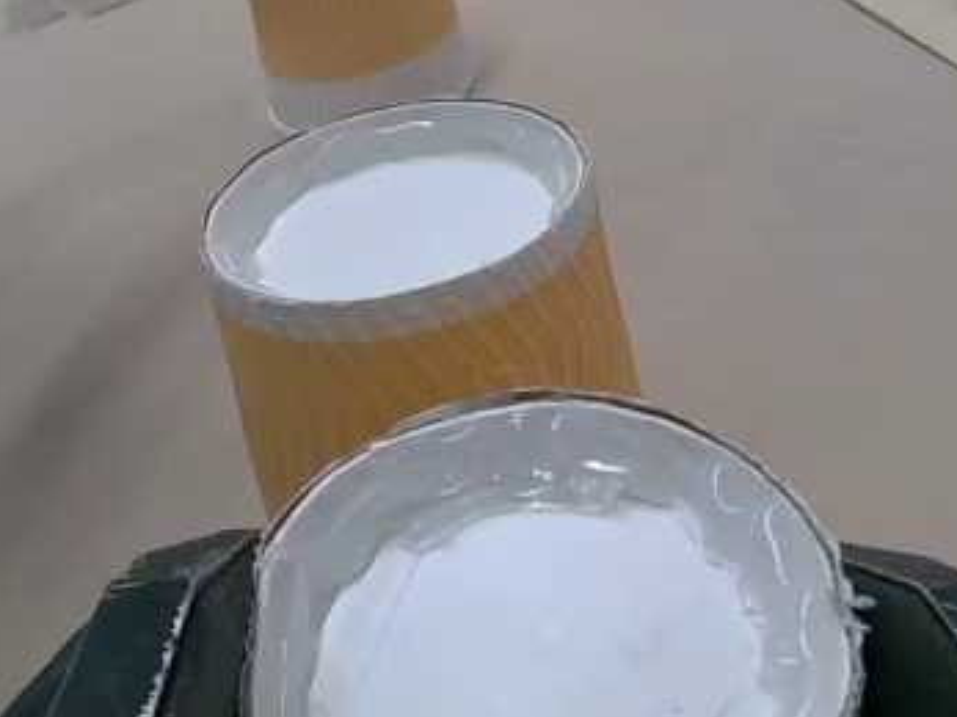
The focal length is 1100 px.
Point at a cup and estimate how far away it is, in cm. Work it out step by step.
Location: (404, 263)
Edges: (224, 336), (604, 241)
Span in the image = √((604 - 224)² + (336 - 241)²) = 392 px
Physical span ≈ 4.9 cm
Distance = focal length × physical span / span in the image = 1100 × 4.9 / 392 = 13.8 cm
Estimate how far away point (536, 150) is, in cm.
14.9
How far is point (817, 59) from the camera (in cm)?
33.2
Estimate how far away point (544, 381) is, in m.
0.136
